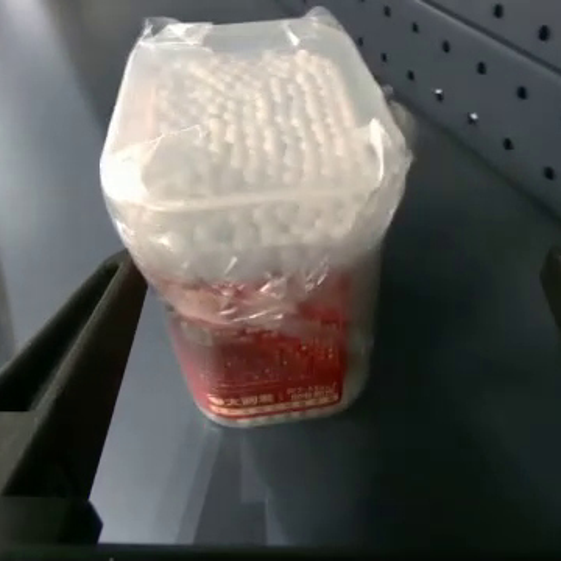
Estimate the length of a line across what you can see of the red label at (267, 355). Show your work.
Physical size ≈ 4.4 cm
Opposite edges: (185, 372), (347, 339)
Apparent size = √((347 − 185)² + (372 − 339)²) = 165 px
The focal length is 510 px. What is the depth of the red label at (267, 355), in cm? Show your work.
Depth = focal length × physical size / apparent size = 510 × 4.4 / 165 = 13.6 cm
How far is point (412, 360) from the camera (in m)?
0.167
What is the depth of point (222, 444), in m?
0.151
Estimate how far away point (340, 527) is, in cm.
13.5
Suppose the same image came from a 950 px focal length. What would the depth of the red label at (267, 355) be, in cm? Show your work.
Depth = focal length × physical size / apparent size = 950 × 4.4 / 165 = 25.3 cm
